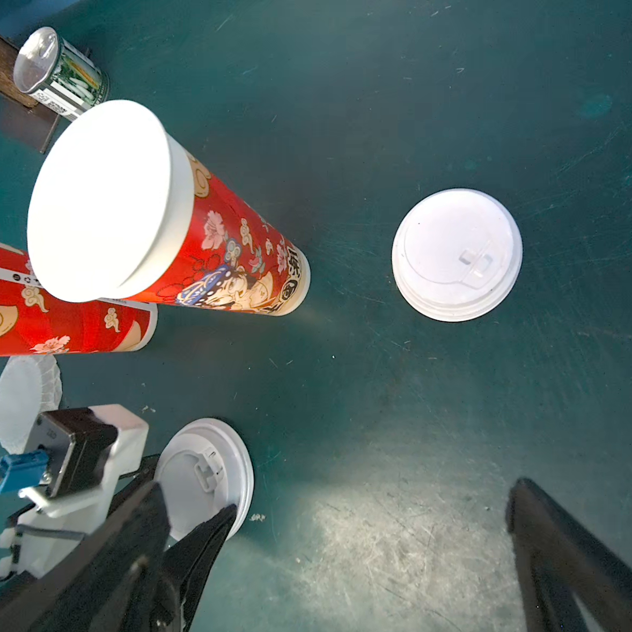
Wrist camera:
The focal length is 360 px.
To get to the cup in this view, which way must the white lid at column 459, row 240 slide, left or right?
left
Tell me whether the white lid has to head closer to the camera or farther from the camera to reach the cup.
closer
